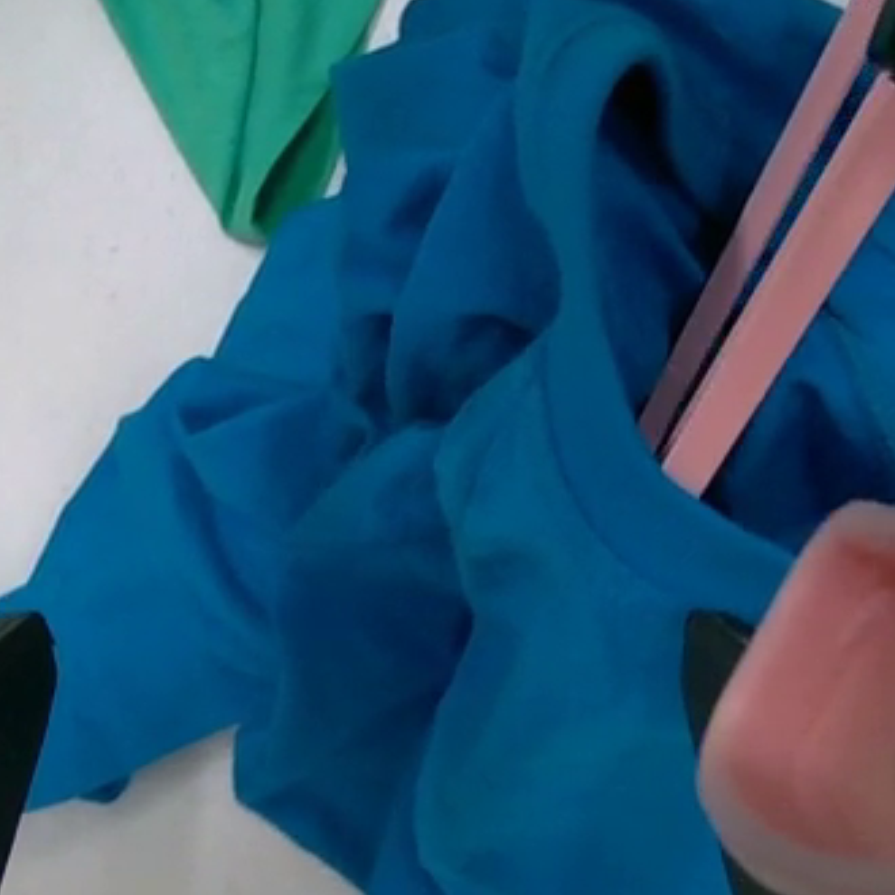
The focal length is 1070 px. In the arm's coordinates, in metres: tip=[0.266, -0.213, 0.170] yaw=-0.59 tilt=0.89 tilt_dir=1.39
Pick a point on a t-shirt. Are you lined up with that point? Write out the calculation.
T-shirt: at (386, 543)
Spot straight below the gripper: (633, 512)
Gap right in the image ≈ -0.044 m
Gap up in the image ≈ -0.003 m
Image right, in the arm's axes = (cos(yaw), sin(yaw)) = (cos(-0.59), sin(-0.59)) = (0.831, -0.556)
Image up, in the arm's axes = (-sin(yaw), cos(yaw)) = (0.556, 0.831)
Move = gap right · image right + gap up · image up = -0.044 · (0.831, -0.556) + (-0.003) · (0.556, 0.831) = (-0.038, 0.022) m
Goal = tip + move = (0.266, -0.213) + (-0.038, 0.022) = (0.228, -0.191) m
Length of the move = √((-0.038)² + 0.022²) = 0.044 m
Lined up (within 0.02 m)? 0.044 ≥ 0.02, so no
